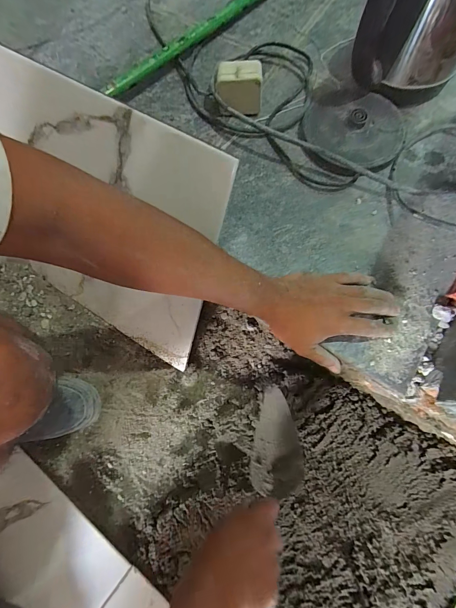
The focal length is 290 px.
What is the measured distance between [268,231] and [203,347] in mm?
266

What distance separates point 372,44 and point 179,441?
2.193ft

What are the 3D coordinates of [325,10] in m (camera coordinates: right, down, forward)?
(0.179, -0.539, 0.534)

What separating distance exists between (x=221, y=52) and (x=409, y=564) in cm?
88.0

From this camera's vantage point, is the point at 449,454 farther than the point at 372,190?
Yes

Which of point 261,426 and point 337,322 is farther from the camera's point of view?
point 261,426

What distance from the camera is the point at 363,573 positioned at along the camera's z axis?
0.439 m

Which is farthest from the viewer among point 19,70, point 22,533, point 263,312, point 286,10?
point 286,10

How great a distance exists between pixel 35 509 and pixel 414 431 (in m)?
0.644

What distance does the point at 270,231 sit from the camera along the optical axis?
1.339 feet

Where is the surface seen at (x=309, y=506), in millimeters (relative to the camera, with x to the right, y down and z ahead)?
(130, 325, 461)

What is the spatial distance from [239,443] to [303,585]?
21.5cm

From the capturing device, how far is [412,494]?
0.466 meters

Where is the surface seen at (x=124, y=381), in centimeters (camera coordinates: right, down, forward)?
(-19.8, 14.8, 55.0)

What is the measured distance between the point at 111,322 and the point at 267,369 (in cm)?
32.5

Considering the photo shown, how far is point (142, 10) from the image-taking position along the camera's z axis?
55.2 centimetres

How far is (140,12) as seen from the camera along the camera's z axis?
1.806 ft

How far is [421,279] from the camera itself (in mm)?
385

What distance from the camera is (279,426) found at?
1.547ft

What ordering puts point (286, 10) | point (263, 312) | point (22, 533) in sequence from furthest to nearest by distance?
1. point (286, 10)
2. point (22, 533)
3. point (263, 312)

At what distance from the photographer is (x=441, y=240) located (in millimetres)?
401

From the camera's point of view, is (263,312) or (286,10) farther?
(286,10)

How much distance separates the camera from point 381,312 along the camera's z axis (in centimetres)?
35.0
